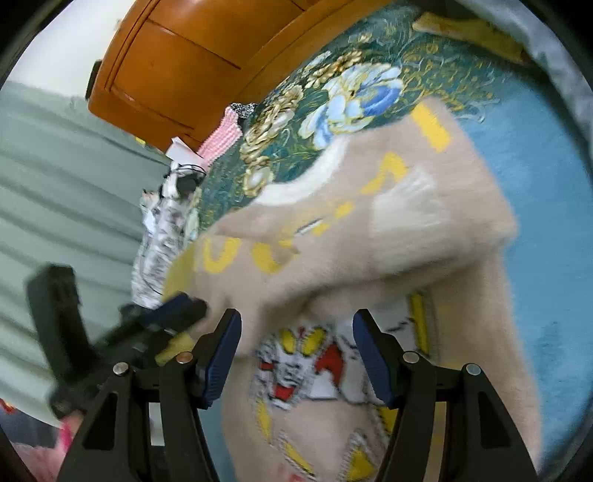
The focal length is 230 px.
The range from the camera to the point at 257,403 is 8.0in.
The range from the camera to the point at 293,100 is 16.7in.
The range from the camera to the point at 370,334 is 3.6in.
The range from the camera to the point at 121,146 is 29.1in.
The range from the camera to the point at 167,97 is 19.8in.
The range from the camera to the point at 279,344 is 8.6in.
